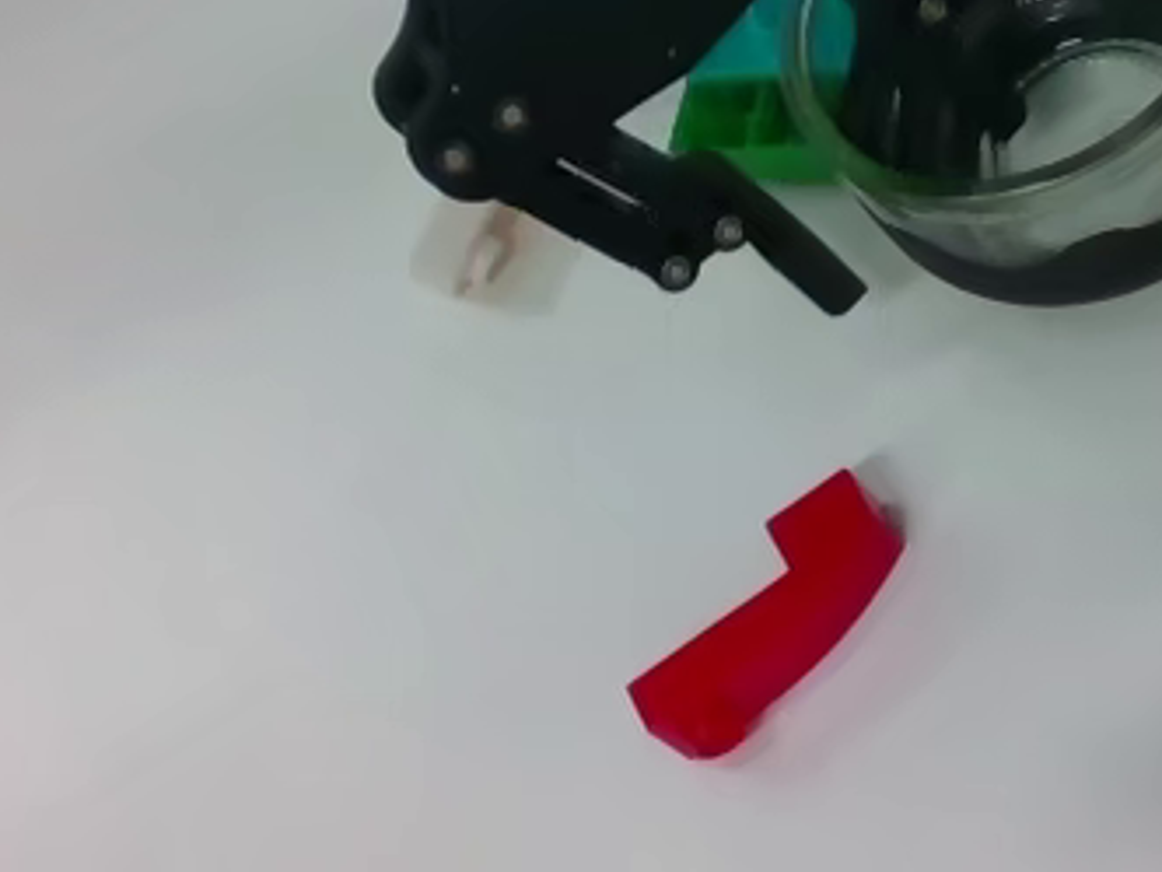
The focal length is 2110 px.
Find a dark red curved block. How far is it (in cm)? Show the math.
Position in the image: (719, 684)
Opposite edges: (668, 742), (872, 502)
Span in the image = √((872 - 668)² + (742 - 502)²) = 315 px
Actual span ≈ 4.7 cm
Distance from the camera = focal length · actual span / span in the image = 2110 · 4.7 / 315 = 31.5 cm
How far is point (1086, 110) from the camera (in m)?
0.363
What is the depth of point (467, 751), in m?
0.352
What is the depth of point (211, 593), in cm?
39.4
